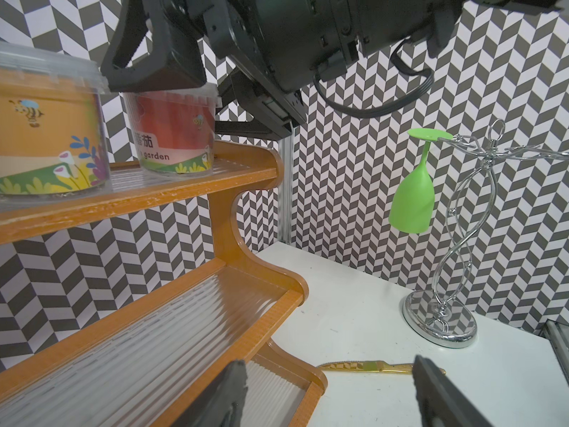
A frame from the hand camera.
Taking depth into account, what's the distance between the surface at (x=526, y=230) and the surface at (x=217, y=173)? 59.3cm
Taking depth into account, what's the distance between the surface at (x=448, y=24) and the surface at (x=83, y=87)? 20.4cm
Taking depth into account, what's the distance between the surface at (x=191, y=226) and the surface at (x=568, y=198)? 74.8cm
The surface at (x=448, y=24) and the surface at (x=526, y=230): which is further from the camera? The surface at (x=526, y=230)
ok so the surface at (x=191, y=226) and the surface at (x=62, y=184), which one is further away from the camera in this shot The surface at (x=191, y=226)
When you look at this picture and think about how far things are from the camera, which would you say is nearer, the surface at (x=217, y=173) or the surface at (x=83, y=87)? The surface at (x=83, y=87)
